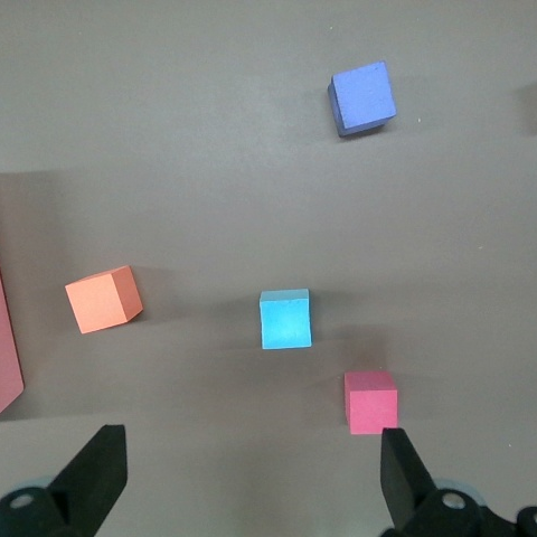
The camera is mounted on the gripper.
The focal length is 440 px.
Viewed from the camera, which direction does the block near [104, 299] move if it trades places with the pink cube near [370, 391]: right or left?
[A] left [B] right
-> B
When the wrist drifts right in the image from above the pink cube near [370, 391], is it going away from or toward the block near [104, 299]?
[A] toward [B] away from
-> B
